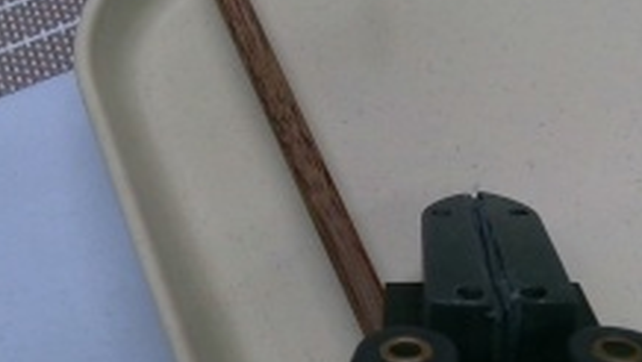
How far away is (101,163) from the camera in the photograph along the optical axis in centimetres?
13.9

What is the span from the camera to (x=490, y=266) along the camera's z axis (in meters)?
0.080

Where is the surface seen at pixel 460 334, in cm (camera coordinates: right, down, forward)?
(1.6, 1.8, 7.2)

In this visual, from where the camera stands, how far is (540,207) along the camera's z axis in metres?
0.118

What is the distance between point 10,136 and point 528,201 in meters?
0.109

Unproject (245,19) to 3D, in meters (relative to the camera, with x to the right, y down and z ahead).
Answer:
(-0.015, -0.035, 0.142)

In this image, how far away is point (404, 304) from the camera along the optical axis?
0.082 meters

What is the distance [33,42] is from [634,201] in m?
0.136

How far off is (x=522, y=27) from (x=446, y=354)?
0.094 meters

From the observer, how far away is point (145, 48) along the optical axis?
0.145m

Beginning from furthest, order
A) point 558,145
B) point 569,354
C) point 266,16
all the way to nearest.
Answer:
point 266,16
point 558,145
point 569,354

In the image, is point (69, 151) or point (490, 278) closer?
point (490, 278)

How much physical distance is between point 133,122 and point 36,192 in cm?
2.5

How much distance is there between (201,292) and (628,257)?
3.08 inches

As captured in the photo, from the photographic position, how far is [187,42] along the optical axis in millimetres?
146

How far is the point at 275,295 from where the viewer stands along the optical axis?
0.118 meters

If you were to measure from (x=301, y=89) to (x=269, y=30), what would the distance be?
18mm

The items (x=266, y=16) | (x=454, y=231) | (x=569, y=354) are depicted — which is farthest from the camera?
(x=266, y=16)

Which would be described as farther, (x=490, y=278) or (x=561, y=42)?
(x=561, y=42)

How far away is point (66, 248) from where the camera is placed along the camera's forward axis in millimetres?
131

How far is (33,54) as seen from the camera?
6.12 inches

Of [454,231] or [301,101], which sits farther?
[301,101]

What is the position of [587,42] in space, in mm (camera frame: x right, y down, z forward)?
(57, -30, 132)
